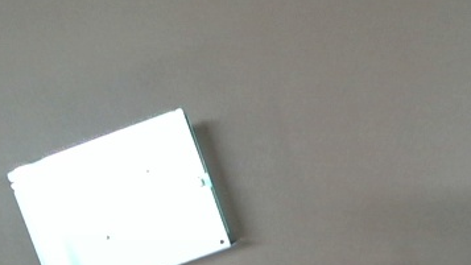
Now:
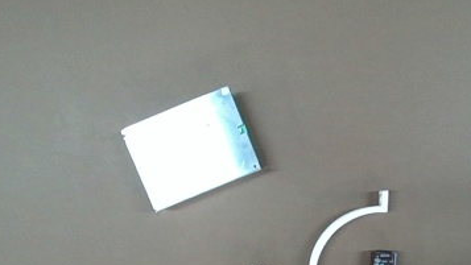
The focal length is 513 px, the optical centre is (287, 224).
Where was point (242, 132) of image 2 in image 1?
[203, 184]
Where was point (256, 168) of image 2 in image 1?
[225, 243]
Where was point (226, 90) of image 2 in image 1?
[180, 115]
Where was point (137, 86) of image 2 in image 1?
[48, 104]
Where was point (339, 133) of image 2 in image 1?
[360, 190]
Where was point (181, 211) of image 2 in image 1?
out of view
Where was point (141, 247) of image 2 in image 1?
out of view
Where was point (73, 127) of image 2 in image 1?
out of view
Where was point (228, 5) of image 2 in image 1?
out of view
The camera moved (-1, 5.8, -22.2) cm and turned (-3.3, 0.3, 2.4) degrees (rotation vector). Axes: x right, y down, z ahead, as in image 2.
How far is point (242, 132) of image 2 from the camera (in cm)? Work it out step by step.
Same point in image 1: (203, 184)
Lens distortion: small
With the camera's turn undone = (203, 184) rotated by (3.3, -0.3, -2.4) degrees = (197, 158)
Parallax in x = 197 − 242 = -45 px
Pixels from centre = 197 − 287 = -90 px
Depth = (focal length × move right − pixels from centre × move ahead) / parallax = (513 × (-1) − (-90) × (-22.2)) / (-45) = (-513 − 1998) / (-45) = -2511 / (-45) = 55.8 cm
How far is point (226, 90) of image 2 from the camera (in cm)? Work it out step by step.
Same point in image 1: (180, 115)
Lens distortion: small
With the camera's turn undone = (180, 115) rotated by (3.3, -0.3, -2.4) degrees = (171, 88)
Parallax in x = 171 − 226 = -55 px
Pixels from centre = 171 − 287 = -116 px
Depth = (focal length × move right − pixels from centre × move ahead) / parallax = (513 × (-1) − (-116) × (-22.2)) / (-55) = (-513 − 2575.2) / (-55) = -3088.2 / (-55) = 56.1 cm
